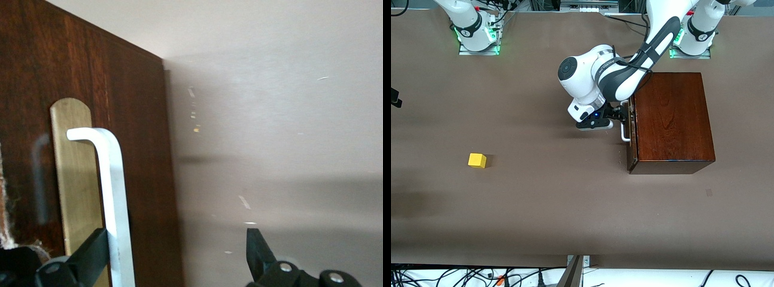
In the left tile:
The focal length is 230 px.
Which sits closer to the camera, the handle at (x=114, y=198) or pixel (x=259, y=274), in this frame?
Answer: pixel (x=259, y=274)
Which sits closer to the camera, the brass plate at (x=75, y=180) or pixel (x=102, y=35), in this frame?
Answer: brass plate at (x=75, y=180)
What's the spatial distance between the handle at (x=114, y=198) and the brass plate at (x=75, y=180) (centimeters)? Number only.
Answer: 3.0
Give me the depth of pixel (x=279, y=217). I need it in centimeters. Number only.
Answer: 24.4
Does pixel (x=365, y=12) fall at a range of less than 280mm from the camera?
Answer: Yes
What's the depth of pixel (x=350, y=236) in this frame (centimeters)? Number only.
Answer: 21.5
